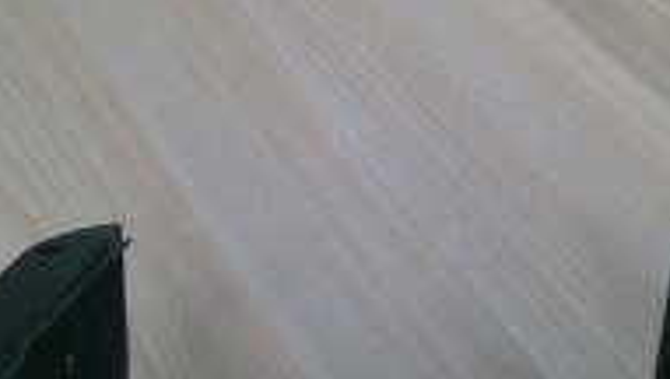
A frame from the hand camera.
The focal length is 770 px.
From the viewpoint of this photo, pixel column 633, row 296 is 13.0 cm away.
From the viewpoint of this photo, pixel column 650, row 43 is 16.2 cm away.
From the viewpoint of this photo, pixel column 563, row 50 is 16.1 cm away.
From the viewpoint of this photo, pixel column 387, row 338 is 12.7 cm away.
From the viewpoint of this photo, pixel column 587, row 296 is 13.0 cm away.
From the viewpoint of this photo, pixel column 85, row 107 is 15.3 cm away.
